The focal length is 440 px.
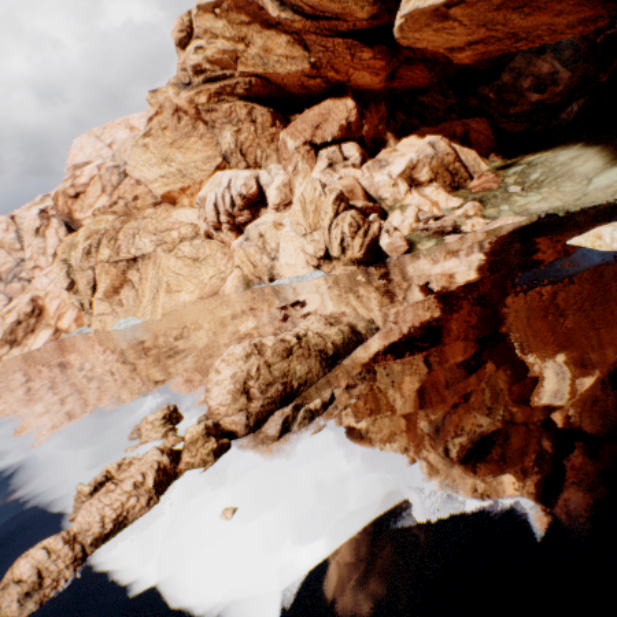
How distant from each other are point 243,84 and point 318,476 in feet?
160

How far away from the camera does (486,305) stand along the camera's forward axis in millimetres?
19707

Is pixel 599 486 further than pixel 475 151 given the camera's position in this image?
No

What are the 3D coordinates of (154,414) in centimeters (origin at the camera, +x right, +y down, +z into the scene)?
(-664, 449, 1894)

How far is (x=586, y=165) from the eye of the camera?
115 ft

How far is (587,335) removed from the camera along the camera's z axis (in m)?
14.4

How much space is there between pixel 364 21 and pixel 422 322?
96.4 feet

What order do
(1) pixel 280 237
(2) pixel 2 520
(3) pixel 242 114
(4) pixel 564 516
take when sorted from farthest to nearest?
(3) pixel 242 114 > (1) pixel 280 237 > (2) pixel 2 520 > (4) pixel 564 516

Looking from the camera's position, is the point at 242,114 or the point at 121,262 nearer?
the point at 242,114

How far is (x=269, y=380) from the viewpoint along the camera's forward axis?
1708 centimetres

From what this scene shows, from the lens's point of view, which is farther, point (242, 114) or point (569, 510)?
point (242, 114)

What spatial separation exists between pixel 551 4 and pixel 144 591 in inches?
1584

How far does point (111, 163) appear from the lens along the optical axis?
7624 centimetres

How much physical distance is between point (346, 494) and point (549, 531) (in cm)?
445

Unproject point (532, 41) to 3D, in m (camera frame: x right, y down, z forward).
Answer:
(17.62, -21.08, 33.79)

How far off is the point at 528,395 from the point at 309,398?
7590mm

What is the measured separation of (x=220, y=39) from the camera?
46.5m

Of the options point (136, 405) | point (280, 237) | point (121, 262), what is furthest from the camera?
point (121, 262)

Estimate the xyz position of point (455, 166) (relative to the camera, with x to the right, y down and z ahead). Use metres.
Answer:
(13.92, -13.57, 41.33)

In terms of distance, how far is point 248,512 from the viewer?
11981 millimetres

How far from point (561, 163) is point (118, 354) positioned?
41910 millimetres

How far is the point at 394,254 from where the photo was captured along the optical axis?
116ft

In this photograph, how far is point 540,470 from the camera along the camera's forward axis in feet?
32.4
